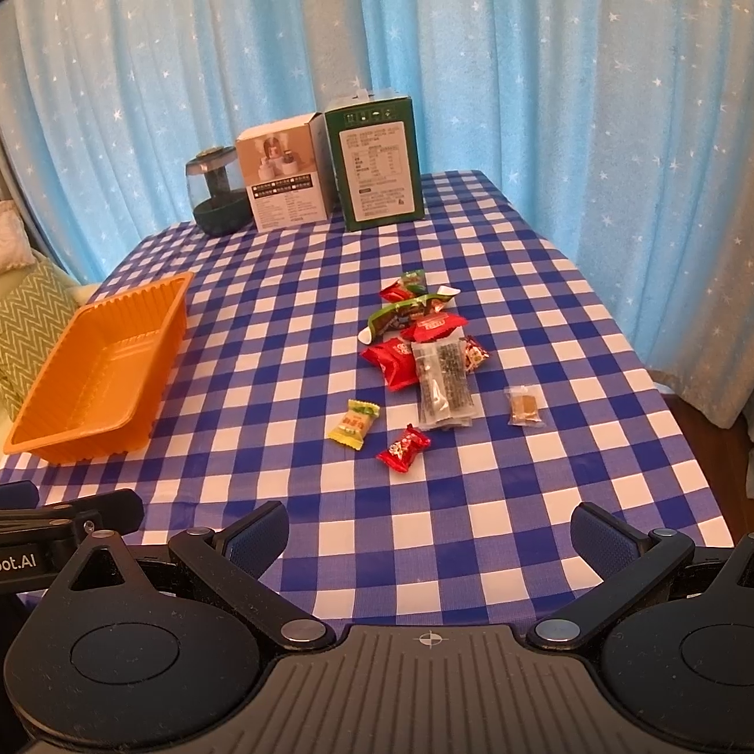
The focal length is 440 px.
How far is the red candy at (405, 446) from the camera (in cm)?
33.9
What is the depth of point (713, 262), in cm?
94.2
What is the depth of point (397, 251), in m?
0.58
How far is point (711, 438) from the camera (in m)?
1.22
